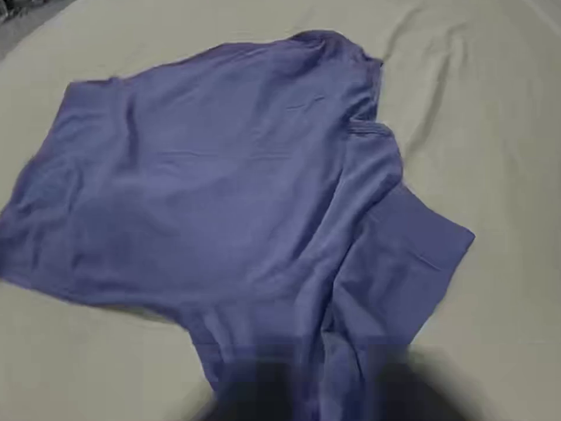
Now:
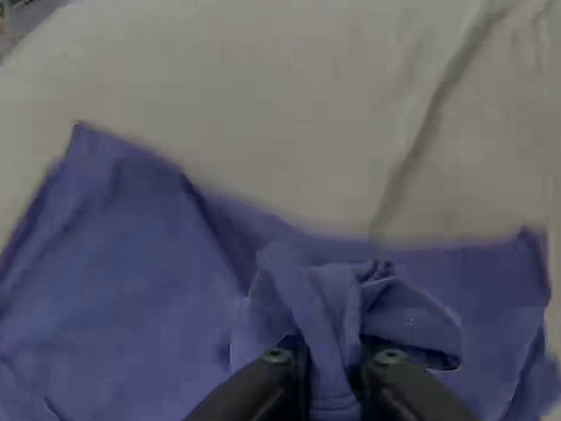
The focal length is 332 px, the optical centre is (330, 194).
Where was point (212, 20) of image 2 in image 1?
[177, 44]
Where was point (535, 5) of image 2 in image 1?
[449, 26]
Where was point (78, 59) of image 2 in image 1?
[64, 73]
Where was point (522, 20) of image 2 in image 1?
[431, 39]
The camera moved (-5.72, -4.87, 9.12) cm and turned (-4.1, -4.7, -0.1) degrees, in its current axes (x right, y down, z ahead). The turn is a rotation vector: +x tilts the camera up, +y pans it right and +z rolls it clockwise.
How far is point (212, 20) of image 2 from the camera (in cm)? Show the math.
Match in image 1: (177, 44)
Lens distortion: too large to triangulate
Estimated depth ≈ 45.1 cm
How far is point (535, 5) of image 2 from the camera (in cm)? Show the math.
Match in image 1: (449, 26)
Lens distortion: too large to triangulate
Estimated depth ≈ 39.0 cm
